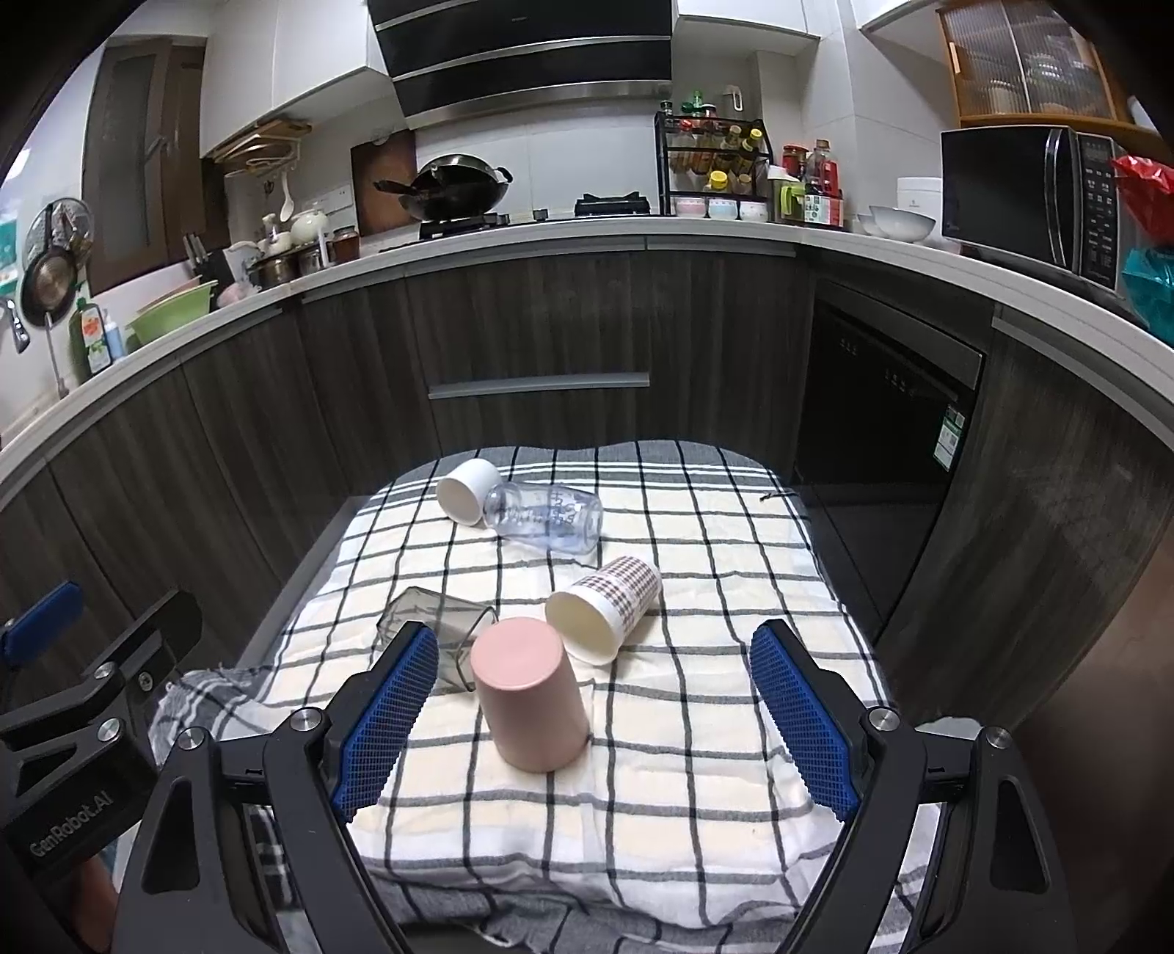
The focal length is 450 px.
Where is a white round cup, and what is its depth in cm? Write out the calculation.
Position in the image: (462, 492)
Edges: (450, 518), (482, 458)
Apparent size = √((482 - 450)² + (518 - 458)²) = 68 px
Actual size ≈ 8.5 cm
Depth = focal length · actual size / apparent size = 450 · 8.5 / 68 = 56.2 cm
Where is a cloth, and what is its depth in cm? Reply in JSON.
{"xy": [682, 833], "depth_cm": 24.3}
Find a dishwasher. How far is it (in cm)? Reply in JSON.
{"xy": [890, 382], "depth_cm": 63.6}
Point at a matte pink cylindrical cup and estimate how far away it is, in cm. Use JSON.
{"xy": [532, 704], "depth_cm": 24.7}
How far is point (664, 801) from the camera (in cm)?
26.5
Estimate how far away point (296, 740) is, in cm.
6.2
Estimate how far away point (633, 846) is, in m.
0.238
